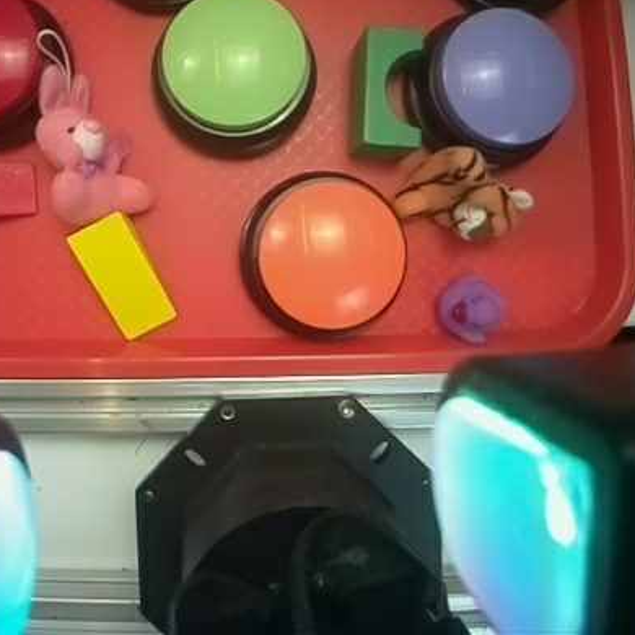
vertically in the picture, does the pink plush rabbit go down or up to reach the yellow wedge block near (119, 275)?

down

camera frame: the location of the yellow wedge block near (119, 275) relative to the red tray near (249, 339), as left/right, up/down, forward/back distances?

left 6.6 centimetres / up 3.4 centimetres / back 1.4 centimetres

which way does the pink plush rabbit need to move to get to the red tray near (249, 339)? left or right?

right

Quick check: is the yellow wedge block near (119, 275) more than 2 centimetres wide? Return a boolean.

true

